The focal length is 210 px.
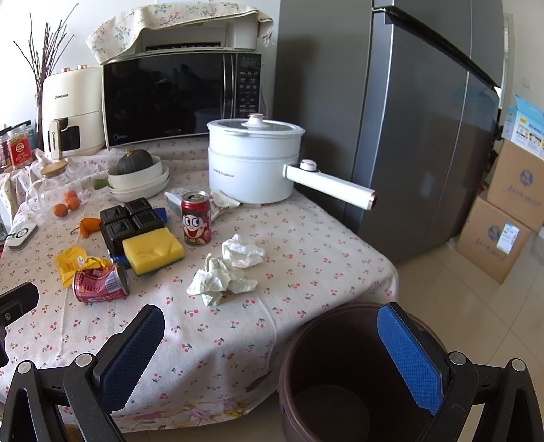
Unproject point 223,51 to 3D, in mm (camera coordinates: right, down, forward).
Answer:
(-134, -496, 545)

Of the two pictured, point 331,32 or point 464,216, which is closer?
point 331,32

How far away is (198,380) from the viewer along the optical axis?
25.6 cm

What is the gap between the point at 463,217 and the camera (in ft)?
3.453

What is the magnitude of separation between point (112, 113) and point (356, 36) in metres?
0.693

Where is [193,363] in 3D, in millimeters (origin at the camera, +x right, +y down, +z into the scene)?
(-92, 163, 244)

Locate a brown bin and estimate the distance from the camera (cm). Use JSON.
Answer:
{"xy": [306, 391], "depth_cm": 44.9}

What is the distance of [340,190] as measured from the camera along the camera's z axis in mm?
486

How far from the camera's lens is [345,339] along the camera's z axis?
0.385 meters

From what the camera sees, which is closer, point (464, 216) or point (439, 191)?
point (439, 191)

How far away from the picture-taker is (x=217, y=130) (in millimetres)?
506

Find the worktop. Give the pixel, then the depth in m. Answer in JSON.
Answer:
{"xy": [238, 340], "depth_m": 0.272}

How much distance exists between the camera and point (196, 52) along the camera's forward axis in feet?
1.697

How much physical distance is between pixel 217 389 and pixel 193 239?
256mm

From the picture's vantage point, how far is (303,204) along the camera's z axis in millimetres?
627

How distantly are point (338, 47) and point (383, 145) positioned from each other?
0.324 m

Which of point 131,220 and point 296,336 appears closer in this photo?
point 296,336

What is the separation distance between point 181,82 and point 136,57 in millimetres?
157

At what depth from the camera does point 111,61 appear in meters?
0.416
